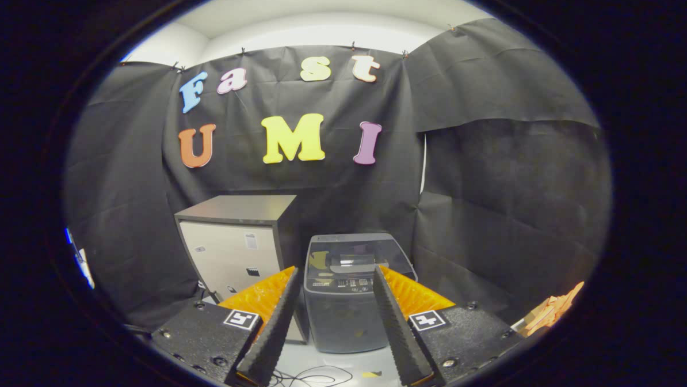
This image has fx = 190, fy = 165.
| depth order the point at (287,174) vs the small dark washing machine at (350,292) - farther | The point at (287,174). |
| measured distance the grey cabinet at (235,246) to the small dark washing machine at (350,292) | 40 centimetres. |
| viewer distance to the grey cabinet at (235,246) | 50 centimetres. |
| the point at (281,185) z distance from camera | 106 centimetres. |
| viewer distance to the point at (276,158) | 100 centimetres. |
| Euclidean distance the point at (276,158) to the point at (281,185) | 19 centimetres. |
